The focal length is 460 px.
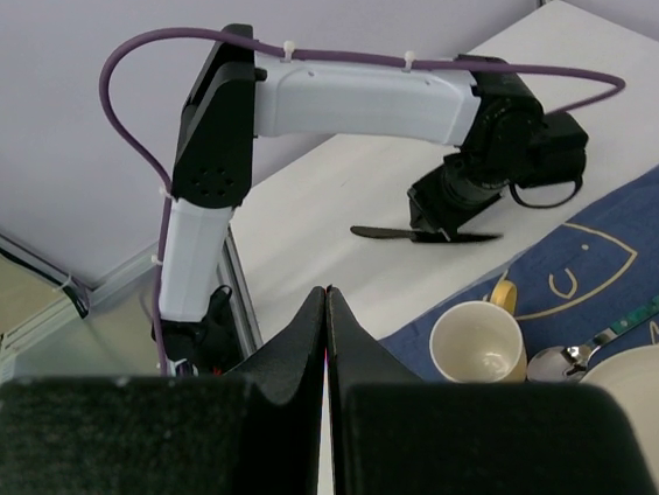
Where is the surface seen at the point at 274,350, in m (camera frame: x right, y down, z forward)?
(-0.011, 0.021, 0.092)

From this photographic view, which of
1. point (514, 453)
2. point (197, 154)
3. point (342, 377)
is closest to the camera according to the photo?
point (514, 453)

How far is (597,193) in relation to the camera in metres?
0.548

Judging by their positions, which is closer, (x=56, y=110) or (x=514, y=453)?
(x=514, y=453)

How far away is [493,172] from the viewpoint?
1.383ft

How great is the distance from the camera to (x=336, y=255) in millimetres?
672

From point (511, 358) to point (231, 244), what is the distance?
0.501 m

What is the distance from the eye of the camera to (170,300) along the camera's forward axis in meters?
0.508

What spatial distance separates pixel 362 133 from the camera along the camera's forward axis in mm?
379

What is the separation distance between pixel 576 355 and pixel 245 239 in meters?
0.524

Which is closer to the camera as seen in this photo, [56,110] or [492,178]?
[492,178]

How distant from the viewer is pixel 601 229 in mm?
517

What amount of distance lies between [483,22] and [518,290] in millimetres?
544

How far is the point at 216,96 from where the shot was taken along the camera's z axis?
31.7 centimetres

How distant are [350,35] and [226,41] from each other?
0.451 metres

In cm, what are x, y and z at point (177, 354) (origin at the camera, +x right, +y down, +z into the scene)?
(-19.3, 13.5, 58.1)

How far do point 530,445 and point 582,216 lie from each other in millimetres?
582

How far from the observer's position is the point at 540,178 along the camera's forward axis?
44.4cm

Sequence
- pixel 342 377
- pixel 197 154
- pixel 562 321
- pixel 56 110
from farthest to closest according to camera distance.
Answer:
pixel 56 110
pixel 562 321
pixel 197 154
pixel 342 377

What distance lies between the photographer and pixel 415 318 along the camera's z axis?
0.558 m

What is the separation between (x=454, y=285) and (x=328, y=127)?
0.287m

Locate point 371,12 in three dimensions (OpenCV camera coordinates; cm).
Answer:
(6.8, -38.1, 72.8)
